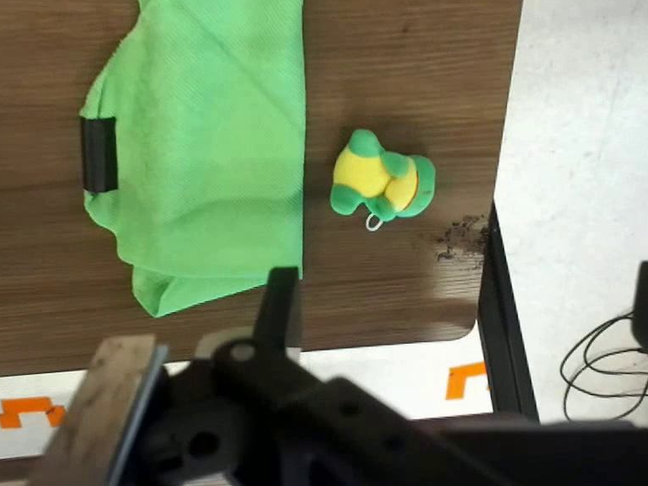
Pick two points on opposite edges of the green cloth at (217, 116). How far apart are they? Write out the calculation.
True size ≈ 12.5 cm
Edges: (83, 105), (305, 124)
Size in pixels = sqrt((305 - 83)^2 + (124 - 105)^2) = 223 px
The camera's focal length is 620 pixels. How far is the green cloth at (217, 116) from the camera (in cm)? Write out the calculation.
Distance = focal length * true size / size in pixels = 620 * 12.5 / 223 = 34.8 cm
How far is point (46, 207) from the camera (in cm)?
38.9
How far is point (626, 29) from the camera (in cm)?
115.1
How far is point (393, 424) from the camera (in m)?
0.087
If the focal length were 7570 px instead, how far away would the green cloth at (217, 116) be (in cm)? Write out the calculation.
Distance = focal length * true size / size in pixels = 7570 * 12.5 / 223 = 424.3 cm
